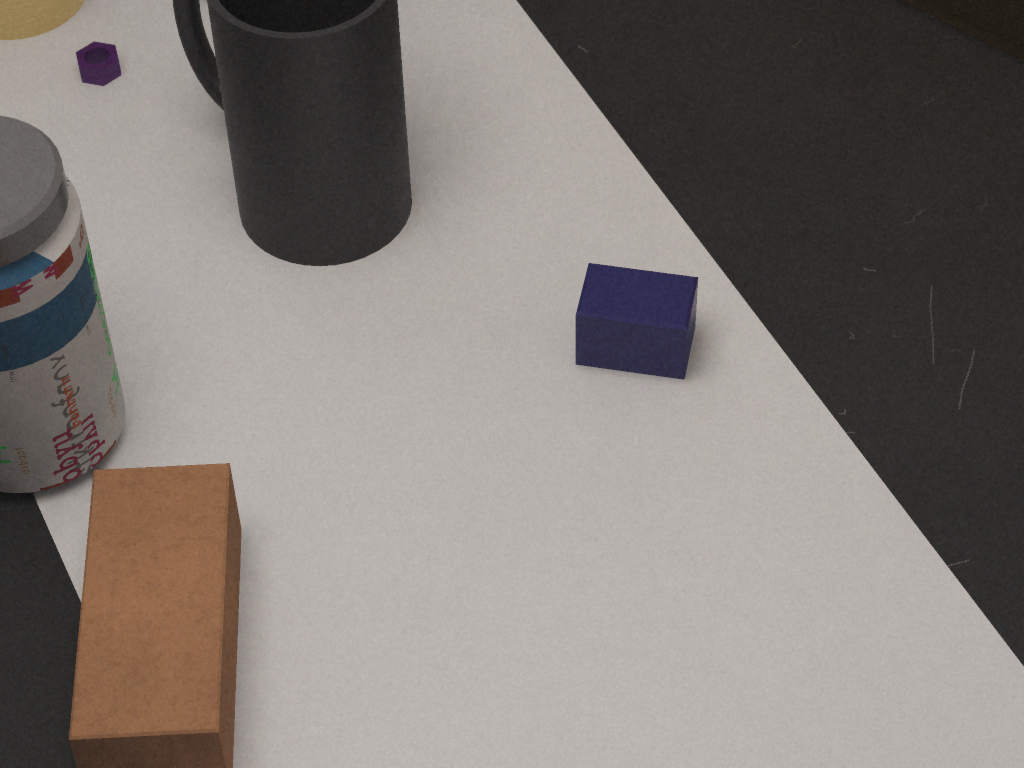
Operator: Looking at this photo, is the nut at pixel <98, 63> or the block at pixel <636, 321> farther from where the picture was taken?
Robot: nut
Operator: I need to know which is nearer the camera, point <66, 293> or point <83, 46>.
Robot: point <66, 293>
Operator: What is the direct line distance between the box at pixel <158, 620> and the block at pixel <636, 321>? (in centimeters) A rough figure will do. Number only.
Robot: 20
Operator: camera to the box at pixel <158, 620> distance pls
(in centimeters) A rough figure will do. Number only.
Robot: 70
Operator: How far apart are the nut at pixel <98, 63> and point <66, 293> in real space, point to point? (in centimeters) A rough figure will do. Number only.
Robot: 23
